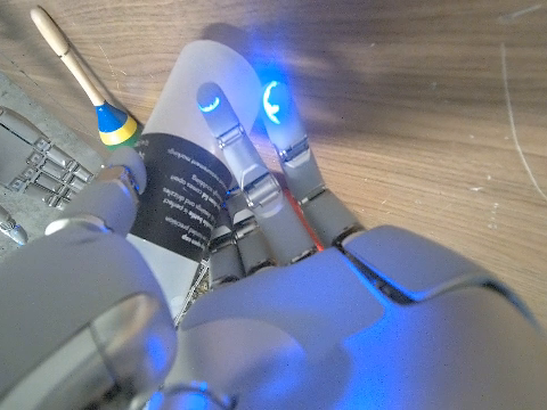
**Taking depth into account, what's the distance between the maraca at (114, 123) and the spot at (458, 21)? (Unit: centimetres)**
Around 37.4 centimetres

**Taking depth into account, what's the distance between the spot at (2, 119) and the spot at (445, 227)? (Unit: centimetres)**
Around 50.9 centimetres

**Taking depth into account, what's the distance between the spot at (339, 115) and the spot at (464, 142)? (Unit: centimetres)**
Around 6.9 centimetres

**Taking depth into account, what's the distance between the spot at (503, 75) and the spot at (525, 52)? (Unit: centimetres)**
Around 1.0 centimetres

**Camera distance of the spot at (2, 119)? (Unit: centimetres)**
Around 31.1 centimetres

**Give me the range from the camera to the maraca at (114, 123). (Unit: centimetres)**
Around 33.9 centimetres

